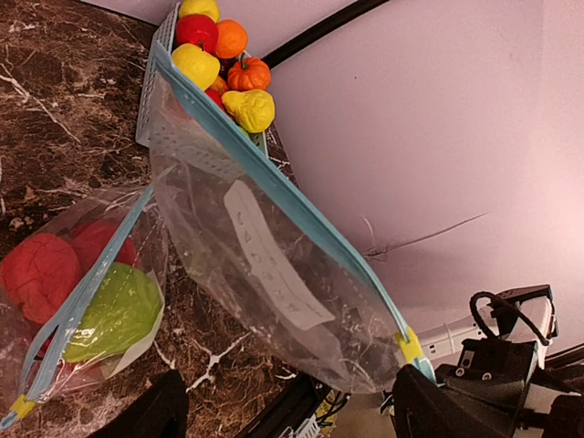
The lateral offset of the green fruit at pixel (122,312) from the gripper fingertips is 11.2 centimeters to the left.
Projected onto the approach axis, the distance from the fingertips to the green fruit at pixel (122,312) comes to 8.2 centimeters.
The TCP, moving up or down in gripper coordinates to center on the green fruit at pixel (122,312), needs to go 4.6 centimeters down.
